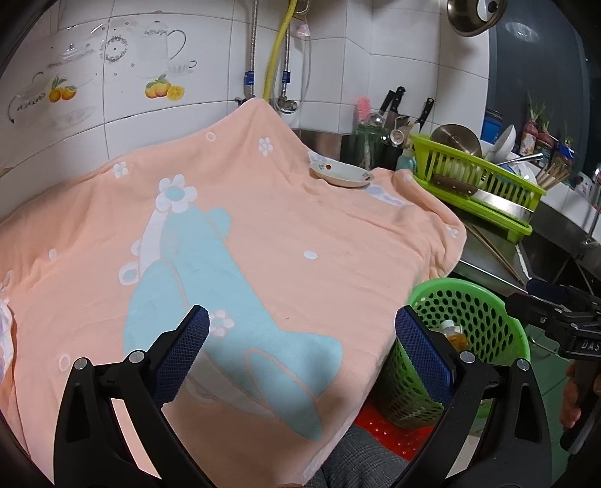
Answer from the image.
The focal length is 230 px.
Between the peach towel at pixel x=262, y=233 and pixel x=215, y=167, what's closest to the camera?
Pretty sure it's the peach towel at pixel x=262, y=233.
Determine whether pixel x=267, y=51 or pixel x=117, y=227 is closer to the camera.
That's pixel x=117, y=227.
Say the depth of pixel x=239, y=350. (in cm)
21.1 centimeters from the camera.
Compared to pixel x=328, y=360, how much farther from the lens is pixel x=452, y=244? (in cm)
Approximately 17.9 centimeters.
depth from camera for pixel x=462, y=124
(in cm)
Maybe 61.7 centimeters.
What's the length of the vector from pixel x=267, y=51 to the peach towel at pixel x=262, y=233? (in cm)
approx 54.7 centimeters
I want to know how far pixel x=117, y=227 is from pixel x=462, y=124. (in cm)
The distance is about 106.7 centimeters.
